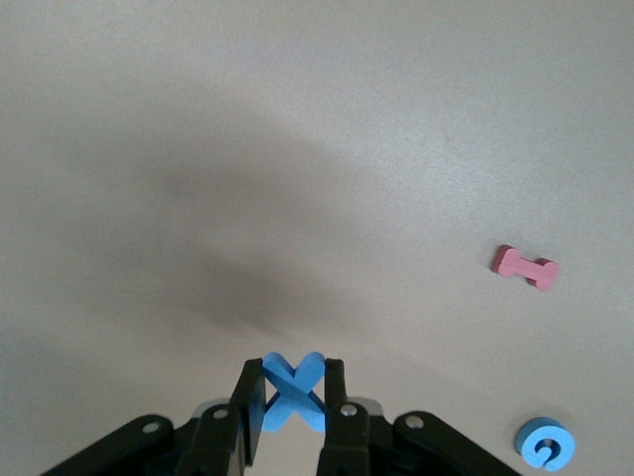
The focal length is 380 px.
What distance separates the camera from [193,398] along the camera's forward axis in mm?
239

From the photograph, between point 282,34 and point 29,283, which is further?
point 29,283

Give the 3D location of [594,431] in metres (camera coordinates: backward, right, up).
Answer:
(-0.238, 0.173, -0.120)

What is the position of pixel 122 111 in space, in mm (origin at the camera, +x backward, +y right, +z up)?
(-205, -106, 69)

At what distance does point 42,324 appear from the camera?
23.1 cm

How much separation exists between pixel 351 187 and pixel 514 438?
18.9 centimetres

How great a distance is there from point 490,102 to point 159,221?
19.1 centimetres

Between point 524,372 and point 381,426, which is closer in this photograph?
point 381,426

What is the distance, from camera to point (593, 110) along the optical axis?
0.20 metres

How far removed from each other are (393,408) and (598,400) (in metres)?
0.13

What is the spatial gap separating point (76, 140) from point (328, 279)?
15.9 cm

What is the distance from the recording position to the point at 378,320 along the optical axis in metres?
0.23

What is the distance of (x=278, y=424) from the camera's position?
0.490 feet

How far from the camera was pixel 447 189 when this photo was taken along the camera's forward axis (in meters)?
0.21

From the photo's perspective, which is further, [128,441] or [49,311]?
[49,311]

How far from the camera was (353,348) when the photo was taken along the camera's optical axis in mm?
230

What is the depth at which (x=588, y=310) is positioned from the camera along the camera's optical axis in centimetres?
22.3
